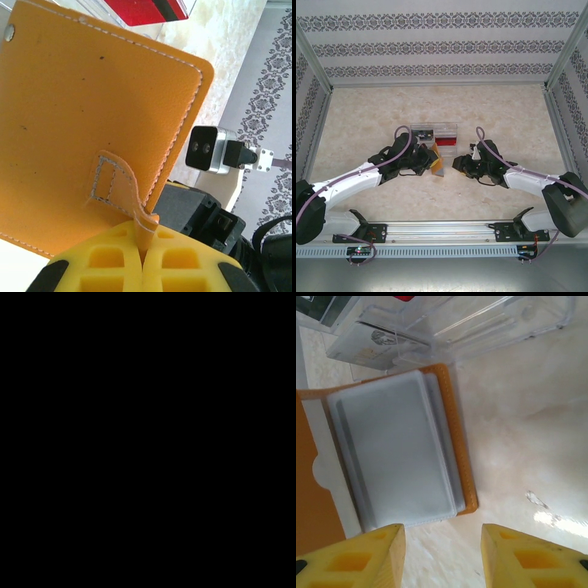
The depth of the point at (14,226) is ten centimetres.
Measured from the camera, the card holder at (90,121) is nine centimetres away.
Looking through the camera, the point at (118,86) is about eight centimetres away.
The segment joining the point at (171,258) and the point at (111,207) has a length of three centimetres.
